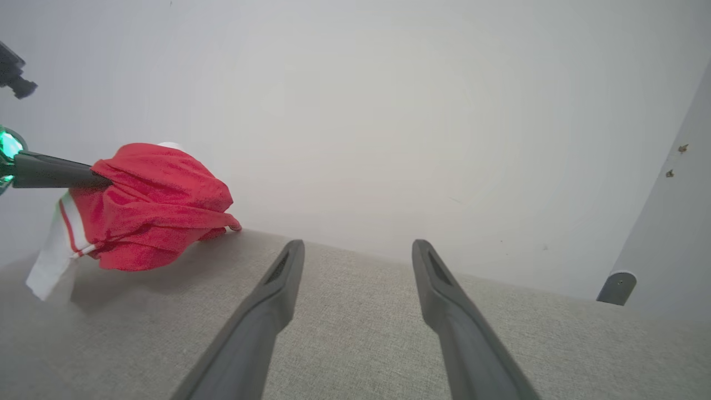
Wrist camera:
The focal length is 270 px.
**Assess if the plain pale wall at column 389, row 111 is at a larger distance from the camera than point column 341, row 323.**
yes

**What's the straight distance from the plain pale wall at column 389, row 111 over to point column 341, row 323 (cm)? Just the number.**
30.1

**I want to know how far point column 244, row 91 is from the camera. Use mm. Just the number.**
480

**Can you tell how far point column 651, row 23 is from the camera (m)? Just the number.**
0.278

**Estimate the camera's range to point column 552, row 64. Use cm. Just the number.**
32.4

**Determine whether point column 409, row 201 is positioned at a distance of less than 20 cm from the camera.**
no

